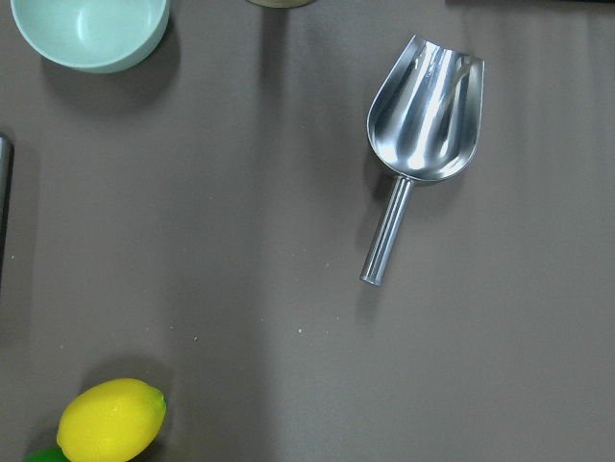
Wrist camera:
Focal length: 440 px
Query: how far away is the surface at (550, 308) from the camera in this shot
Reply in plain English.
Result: 42 centimeters, roughly.
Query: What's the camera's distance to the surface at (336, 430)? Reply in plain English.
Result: 41 centimeters, roughly.
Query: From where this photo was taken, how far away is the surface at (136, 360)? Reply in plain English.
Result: 41 centimeters from the camera.
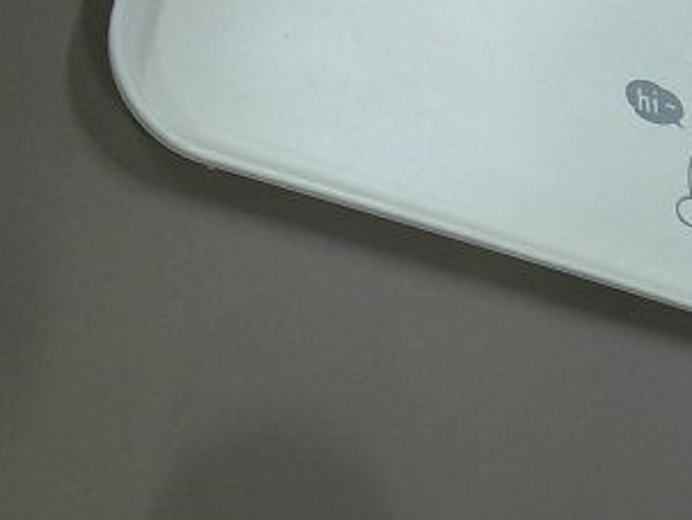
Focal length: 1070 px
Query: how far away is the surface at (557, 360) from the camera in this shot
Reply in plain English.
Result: 36 centimeters, roughly.
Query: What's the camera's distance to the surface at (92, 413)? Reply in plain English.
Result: 29 centimeters, roughly.
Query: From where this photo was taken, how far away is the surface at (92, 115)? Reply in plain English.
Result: 30 centimeters from the camera.
